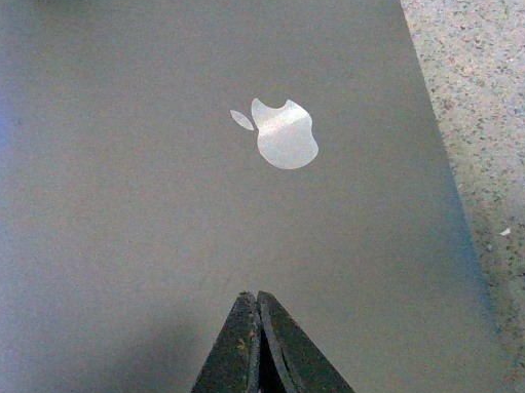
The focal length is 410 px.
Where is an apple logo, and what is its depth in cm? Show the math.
Location: (285, 134)
Opposite edges: (257, 99), (307, 163)
Size in pixels = sqrt((307 - 257)^2 + (163 - 99)^2) = 81 px
Physical size: about 4.1 cm
Depth = focal length * physical size / size in pixels = 410 * 4.1 / 81 = 20.8 cm
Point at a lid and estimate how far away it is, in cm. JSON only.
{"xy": [140, 220], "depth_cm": 16.9}
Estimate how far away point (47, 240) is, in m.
0.16
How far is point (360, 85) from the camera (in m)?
0.22
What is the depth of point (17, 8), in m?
0.21
